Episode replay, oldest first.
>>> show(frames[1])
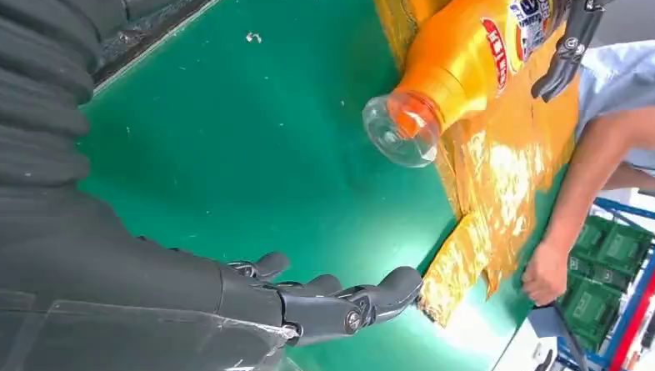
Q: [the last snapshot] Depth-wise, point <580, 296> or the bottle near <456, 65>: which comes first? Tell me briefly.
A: Looks like the bottle near <456, 65>.
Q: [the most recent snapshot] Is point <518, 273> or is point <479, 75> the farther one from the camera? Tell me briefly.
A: Point <518, 273>, by depth.
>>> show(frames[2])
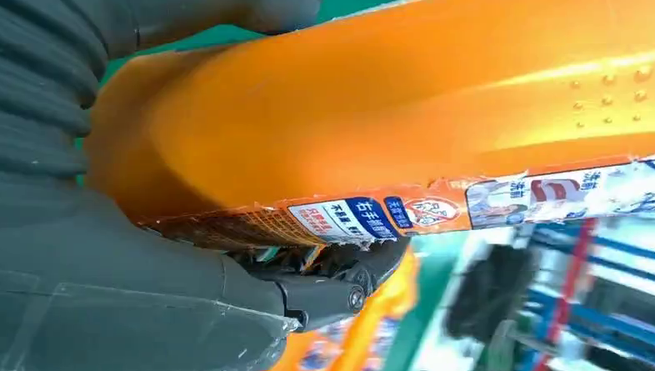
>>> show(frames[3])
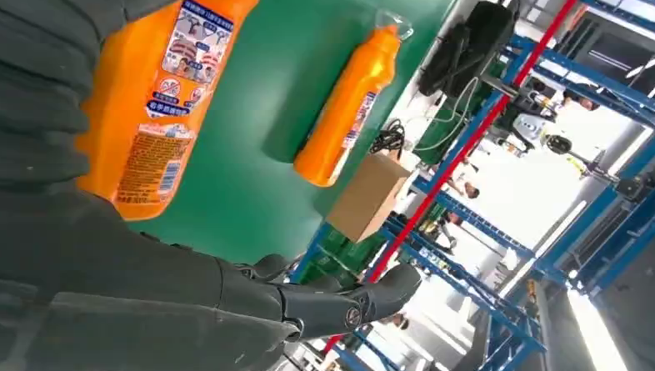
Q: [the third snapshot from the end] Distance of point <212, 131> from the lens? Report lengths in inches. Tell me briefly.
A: About 8.7 inches from the camera.
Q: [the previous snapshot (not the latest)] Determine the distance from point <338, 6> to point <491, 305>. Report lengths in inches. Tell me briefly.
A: Close to 29.2 inches.
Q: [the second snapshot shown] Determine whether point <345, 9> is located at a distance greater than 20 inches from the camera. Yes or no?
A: no
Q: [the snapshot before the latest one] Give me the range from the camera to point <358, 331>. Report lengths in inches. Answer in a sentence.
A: It's 15.1 inches away.
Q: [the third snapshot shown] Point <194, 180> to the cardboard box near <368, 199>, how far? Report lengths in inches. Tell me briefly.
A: Around 23.5 inches, point to point.
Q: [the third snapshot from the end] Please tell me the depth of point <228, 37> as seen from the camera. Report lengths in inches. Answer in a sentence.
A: The depth is 8.4 inches.
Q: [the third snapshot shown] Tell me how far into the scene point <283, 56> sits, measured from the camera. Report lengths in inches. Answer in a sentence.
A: I'd say 17.8 inches.
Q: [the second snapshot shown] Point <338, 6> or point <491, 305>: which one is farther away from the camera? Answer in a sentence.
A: Point <491, 305> is further.
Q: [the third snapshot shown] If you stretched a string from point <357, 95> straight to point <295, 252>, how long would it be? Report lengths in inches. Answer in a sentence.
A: That's roughly 23.4 inches.
